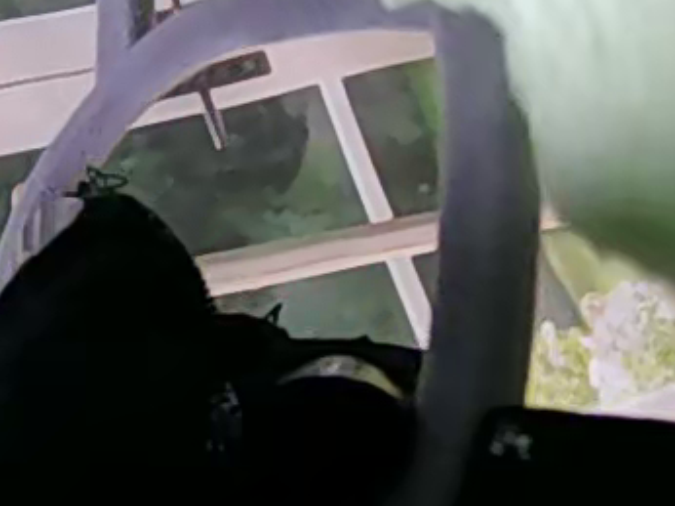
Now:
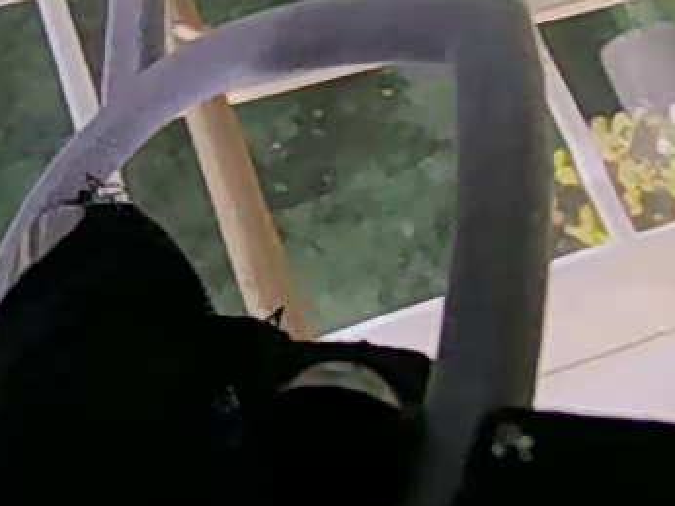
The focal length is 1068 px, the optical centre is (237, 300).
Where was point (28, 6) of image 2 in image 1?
out of view
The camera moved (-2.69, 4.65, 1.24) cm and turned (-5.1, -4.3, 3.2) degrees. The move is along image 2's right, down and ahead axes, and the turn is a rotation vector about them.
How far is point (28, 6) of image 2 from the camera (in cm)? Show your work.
In image 1: out of view, so can't triangulate
Depth by eye ≈ 53.9 cm
